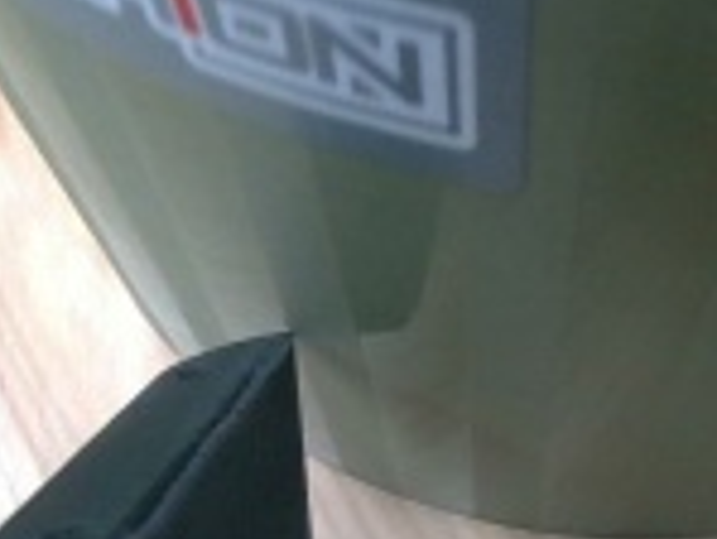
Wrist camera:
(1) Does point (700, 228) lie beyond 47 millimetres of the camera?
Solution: yes
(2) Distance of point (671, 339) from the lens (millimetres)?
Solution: About 72 millimetres from the camera.
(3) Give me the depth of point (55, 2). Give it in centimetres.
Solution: 8.0 centimetres.
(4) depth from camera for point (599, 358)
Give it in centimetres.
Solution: Point (599, 358) sits about 7.5 centimetres away.
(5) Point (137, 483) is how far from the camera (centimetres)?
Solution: Approximately 7.0 centimetres.
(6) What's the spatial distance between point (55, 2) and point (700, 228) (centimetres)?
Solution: Best guess: 4.8 centimetres.
